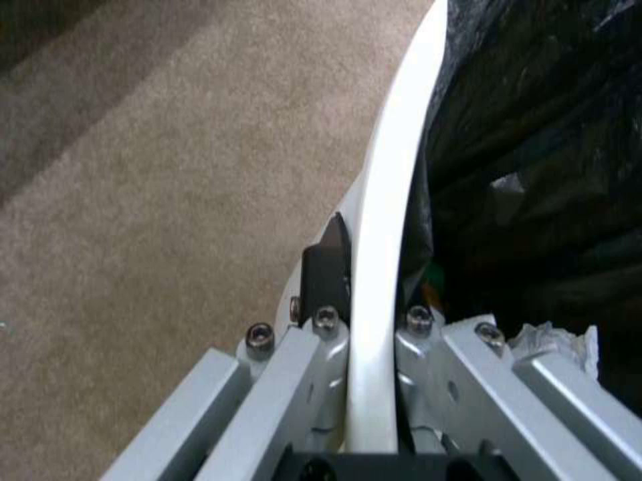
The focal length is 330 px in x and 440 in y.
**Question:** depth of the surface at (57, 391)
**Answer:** 316 mm

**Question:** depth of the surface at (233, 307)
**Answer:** 380 mm

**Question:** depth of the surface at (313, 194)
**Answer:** 458 mm

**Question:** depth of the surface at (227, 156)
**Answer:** 445 mm

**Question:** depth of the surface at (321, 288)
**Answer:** 94 mm

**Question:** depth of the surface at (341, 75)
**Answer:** 547 mm

